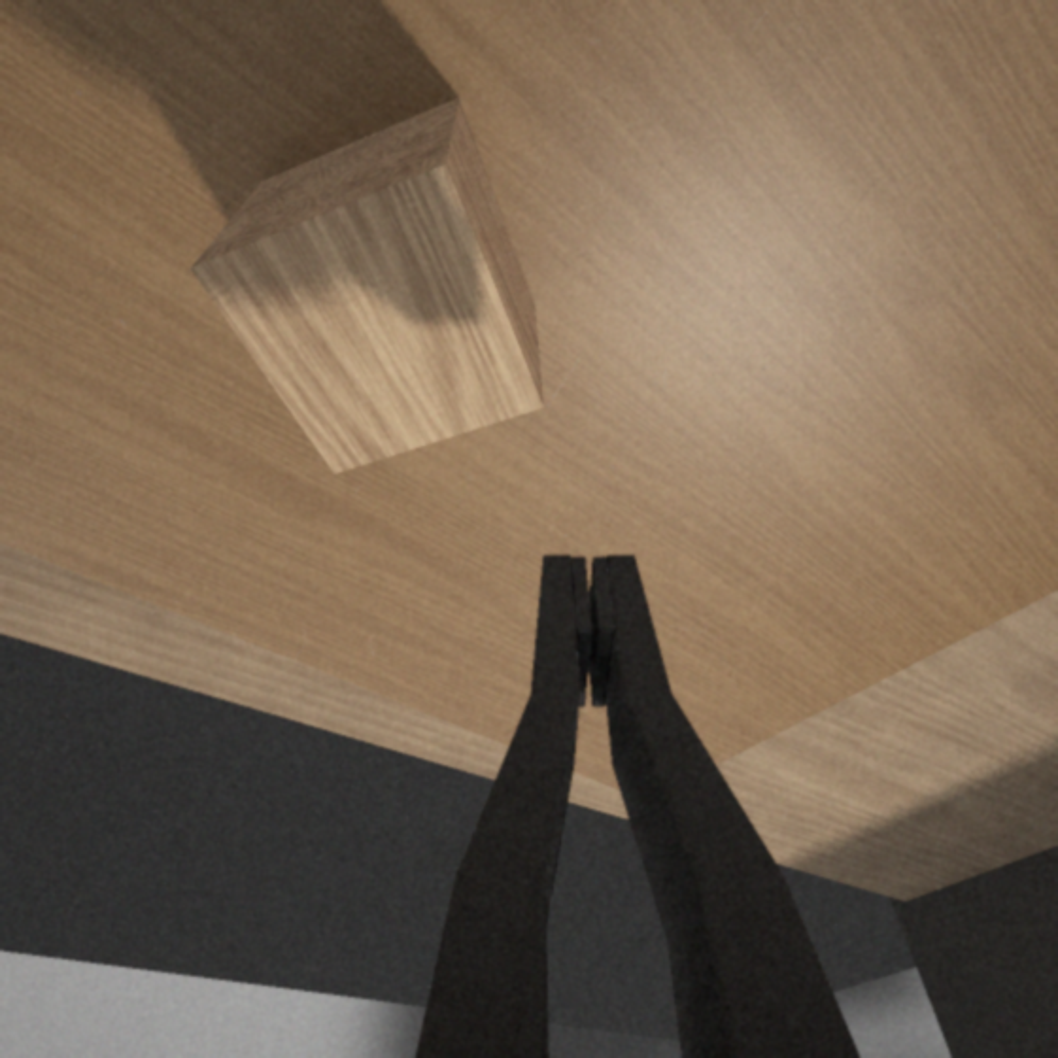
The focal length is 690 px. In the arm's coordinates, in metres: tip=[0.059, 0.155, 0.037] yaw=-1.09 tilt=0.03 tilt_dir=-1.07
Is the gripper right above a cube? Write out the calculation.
Cube: pixel (382, 291)
Going straight down, the gripper lands at: (549, 293)
Offset right in the picture ≈ -0.038 m
Offset up in the picture ≈ 0.025 m
Picture right, in the arm's axes = (cos(yaw), sin(yaw)) = (cos(-1.09), sin(-1.09)) = (0.462, -0.887)
Picture up, in the arm's axes = (-sin(yaw), cos(yaw)) = (0.887, 0.462)
Move = offset right × picture right + offset up × picture up = -0.038 × (0.462, -0.887) + 0.025 × (0.887, 0.462) = (0.005, 0.045) m
Goal = tip + move = (0.059, 0.155) + (0.005, 0.045) = (0.064, 0.200) m
Length of the move = √(0.005² + 0.045²) = 0.045 m
Lined up (within 0.02 m)? 0.045 ≥ 0.02, so no
